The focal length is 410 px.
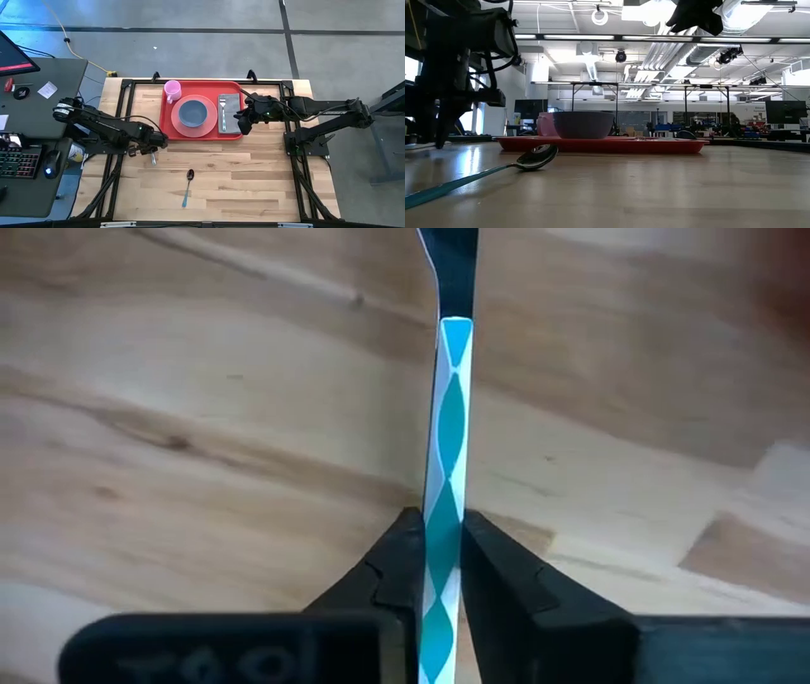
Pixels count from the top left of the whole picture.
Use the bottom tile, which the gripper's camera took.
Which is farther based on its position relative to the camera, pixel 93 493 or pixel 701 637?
pixel 93 493

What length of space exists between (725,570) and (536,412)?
8.5 centimetres

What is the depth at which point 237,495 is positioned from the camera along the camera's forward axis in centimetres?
11.7

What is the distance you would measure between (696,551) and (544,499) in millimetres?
53

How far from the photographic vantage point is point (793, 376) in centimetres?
10.0

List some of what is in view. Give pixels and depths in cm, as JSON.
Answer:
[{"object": "blade", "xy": [451, 254], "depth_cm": 8.7}]

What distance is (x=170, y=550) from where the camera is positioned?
0.126m

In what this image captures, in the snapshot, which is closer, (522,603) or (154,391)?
(522,603)

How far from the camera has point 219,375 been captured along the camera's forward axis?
102mm

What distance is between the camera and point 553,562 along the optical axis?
126 millimetres

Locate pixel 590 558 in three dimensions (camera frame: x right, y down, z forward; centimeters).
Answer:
(5.6, 3.0, 12.6)

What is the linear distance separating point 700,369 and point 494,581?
0.076m

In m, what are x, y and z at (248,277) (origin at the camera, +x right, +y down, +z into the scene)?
(-0.036, -0.041, 0.092)

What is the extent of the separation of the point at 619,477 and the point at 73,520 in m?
0.160

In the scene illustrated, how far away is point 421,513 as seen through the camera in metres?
0.106

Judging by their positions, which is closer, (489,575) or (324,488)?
(489,575)

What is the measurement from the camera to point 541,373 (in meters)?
0.101

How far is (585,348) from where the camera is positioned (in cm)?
9.8
